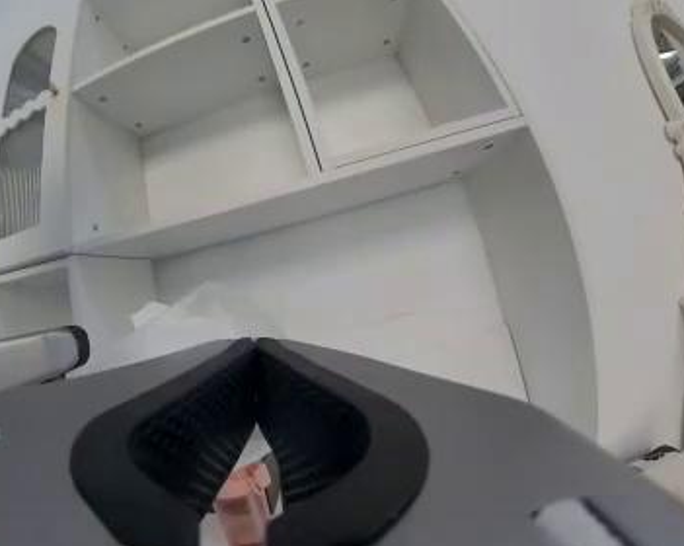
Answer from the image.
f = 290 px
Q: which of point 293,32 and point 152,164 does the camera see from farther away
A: Point 152,164
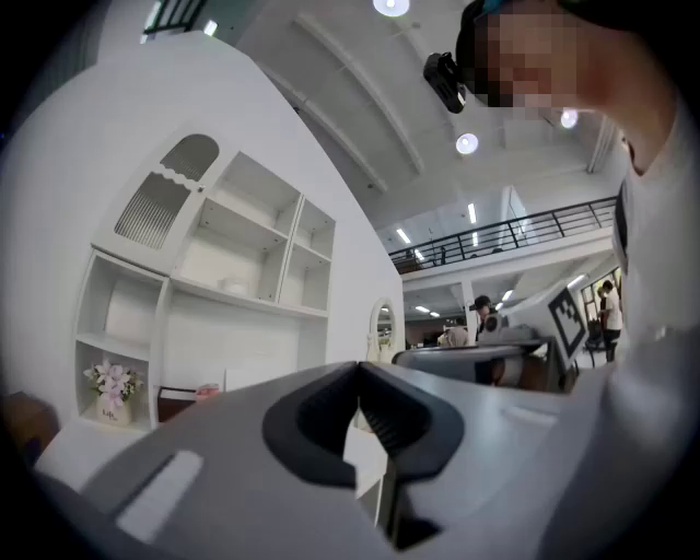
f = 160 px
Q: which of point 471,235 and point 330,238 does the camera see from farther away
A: Point 471,235
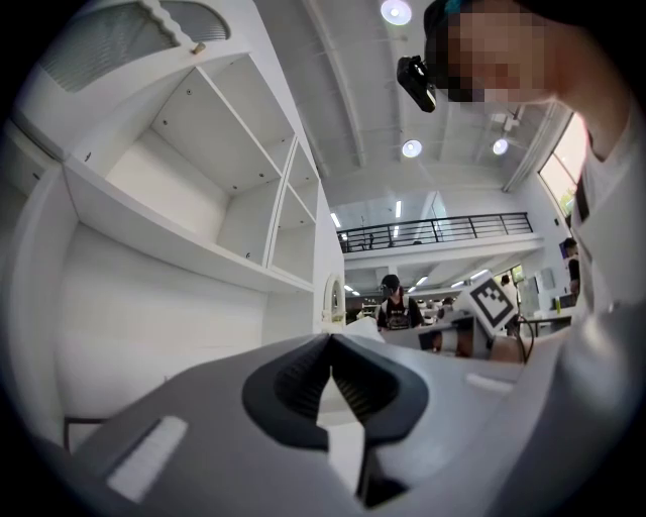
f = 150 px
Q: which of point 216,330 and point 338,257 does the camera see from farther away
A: Point 338,257
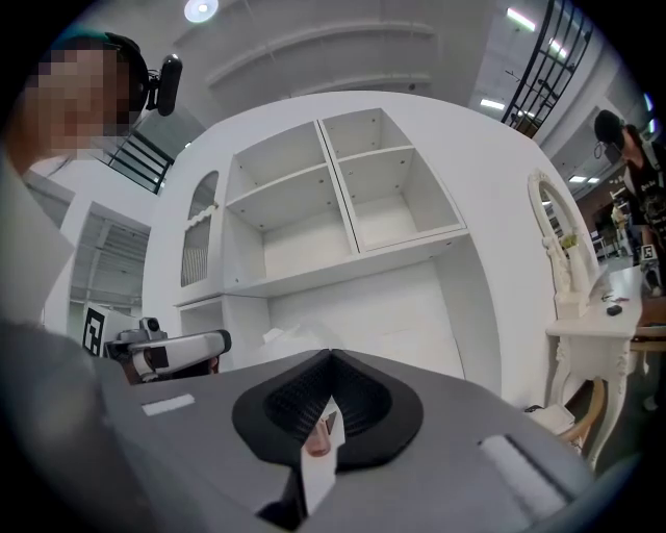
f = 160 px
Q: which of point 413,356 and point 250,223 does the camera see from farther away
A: Point 250,223
